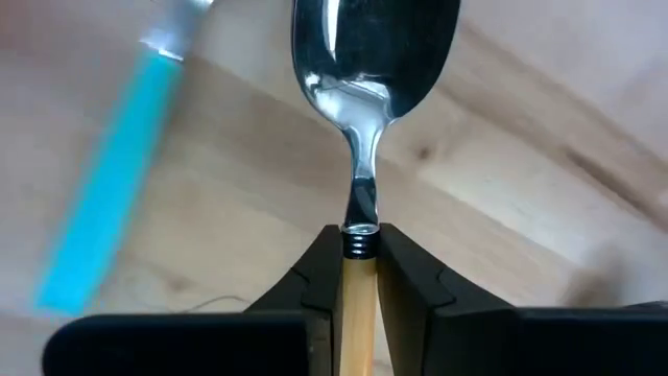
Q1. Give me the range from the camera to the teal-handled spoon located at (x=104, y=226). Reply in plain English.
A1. The depth is 128 millimetres.

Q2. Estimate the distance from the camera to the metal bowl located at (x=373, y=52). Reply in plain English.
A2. The metal bowl located at (x=373, y=52) sits about 95 millimetres away.

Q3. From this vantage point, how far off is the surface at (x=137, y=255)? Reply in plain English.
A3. 146 millimetres from the camera.

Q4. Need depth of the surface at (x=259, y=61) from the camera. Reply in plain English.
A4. The camera is 122 millimetres from the surface at (x=259, y=61).

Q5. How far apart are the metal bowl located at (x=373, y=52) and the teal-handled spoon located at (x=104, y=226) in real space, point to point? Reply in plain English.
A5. About 116 millimetres, straight-line.

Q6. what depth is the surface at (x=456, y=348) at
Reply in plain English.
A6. Close to 51 millimetres.

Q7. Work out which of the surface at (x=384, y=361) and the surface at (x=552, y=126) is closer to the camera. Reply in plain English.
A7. The surface at (x=552, y=126), it seems.

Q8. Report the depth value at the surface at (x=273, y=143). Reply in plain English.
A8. The camera is 133 millimetres from the surface at (x=273, y=143).

